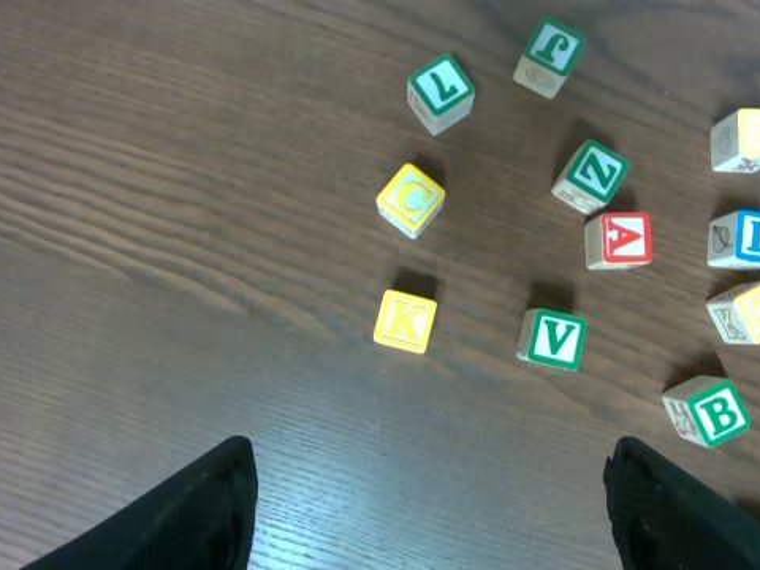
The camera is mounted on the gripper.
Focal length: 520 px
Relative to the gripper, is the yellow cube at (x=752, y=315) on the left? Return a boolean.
False

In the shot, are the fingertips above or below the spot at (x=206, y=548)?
In the shot, the fingertips are above the spot at (x=206, y=548).

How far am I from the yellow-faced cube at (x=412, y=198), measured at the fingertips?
21.7 cm.

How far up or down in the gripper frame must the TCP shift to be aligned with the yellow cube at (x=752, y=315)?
It's 7.4 cm down in the gripper's frame.

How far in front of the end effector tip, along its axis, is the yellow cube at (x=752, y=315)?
Around 18.9 cm forward.

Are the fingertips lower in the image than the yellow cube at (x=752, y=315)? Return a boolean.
True.

